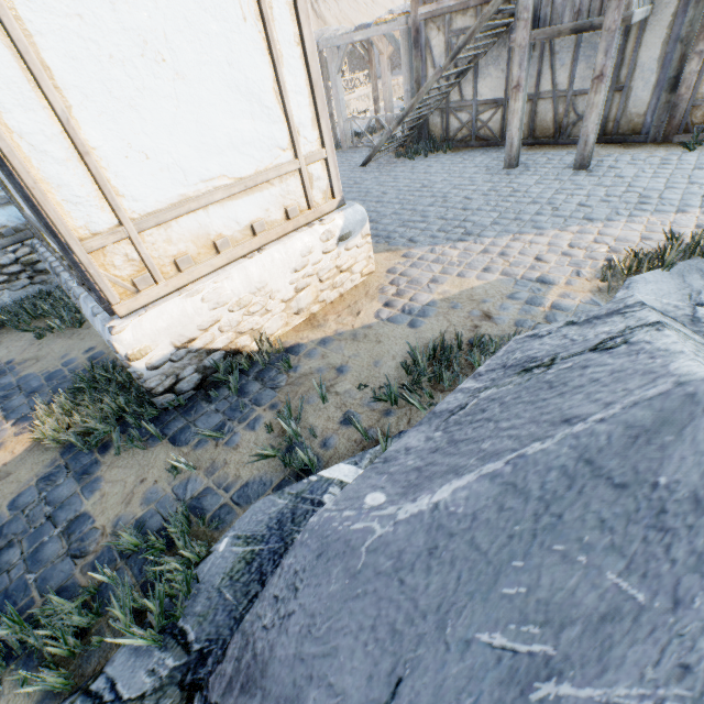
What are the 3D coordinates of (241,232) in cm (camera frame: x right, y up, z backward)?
(-121, 131, -386)

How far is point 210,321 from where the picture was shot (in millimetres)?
3674

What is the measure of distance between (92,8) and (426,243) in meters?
4.44

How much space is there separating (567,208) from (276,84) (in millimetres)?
4822

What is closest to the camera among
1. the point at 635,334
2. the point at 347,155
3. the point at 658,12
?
the point at 635,334

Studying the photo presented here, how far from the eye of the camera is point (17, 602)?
246cm

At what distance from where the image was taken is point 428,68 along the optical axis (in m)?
9.30

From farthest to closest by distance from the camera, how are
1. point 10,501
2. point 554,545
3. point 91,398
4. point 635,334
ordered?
point 91,398, point 10,501, point 635,334, point 554,545

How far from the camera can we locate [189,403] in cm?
373

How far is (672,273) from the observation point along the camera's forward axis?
3.42 meters

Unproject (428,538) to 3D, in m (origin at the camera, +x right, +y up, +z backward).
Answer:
(0.27, -0.67, -1.26)

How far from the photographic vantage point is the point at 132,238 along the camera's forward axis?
312cm

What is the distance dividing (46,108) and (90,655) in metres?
3.65

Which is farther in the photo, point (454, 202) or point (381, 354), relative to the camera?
point (454, 202)

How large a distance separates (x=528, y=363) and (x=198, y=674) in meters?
2.31

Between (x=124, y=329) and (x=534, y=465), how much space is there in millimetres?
3386

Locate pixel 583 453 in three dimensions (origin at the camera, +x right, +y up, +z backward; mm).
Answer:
(743, -327, -1130)

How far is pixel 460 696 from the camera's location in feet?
3.75

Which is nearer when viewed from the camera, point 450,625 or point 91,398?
point 450,625

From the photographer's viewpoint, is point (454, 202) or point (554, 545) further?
point (454, 202)

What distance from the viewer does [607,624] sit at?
3.36 feet

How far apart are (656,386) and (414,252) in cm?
468

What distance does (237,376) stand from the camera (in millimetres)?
3652
